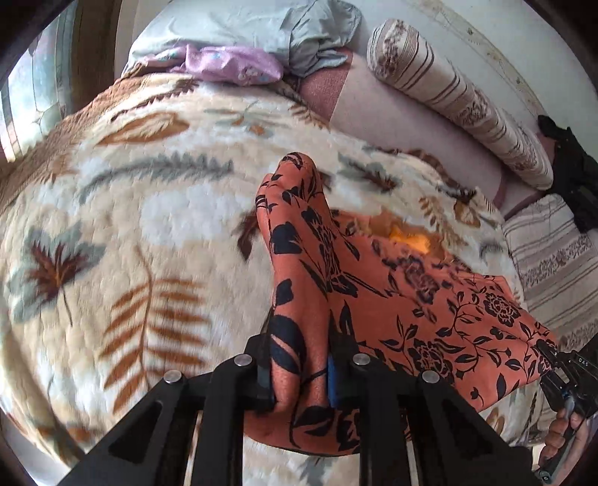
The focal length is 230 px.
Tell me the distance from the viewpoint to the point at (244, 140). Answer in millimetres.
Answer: 327 mm
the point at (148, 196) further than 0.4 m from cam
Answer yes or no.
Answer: no
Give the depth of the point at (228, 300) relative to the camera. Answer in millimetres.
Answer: 199 mm
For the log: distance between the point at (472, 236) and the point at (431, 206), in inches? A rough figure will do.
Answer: 6 in
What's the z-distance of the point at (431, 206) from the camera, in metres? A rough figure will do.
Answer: 0.44 m
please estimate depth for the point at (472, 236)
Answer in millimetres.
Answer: 460 mm
